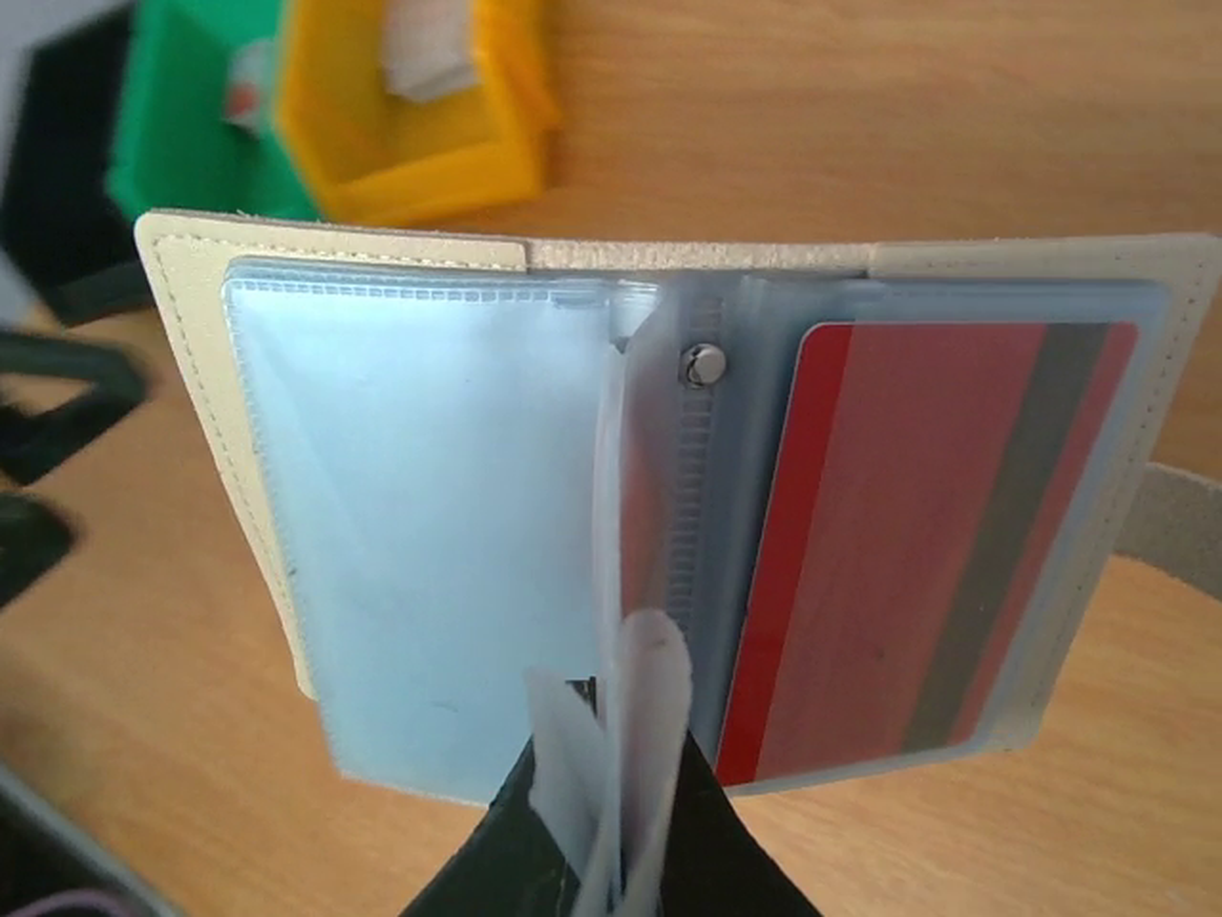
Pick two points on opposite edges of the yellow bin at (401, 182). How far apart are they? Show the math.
True size: about 13.6 cm
Edges: (275, 112), (556, 112)
Size in the image = 556 - 275 = 281 px
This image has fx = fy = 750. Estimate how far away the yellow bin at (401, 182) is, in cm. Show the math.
Depth = focal length * true size / size in the image = 750 * 13.6 / 281 = 36.3 cm
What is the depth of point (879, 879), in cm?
25.6
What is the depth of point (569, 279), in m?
0.097
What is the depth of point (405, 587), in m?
0.119
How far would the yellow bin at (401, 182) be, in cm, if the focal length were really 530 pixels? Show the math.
Depth = focal length * true size / size in the image = 530 * 13.6 / 281 = 25.7 cm
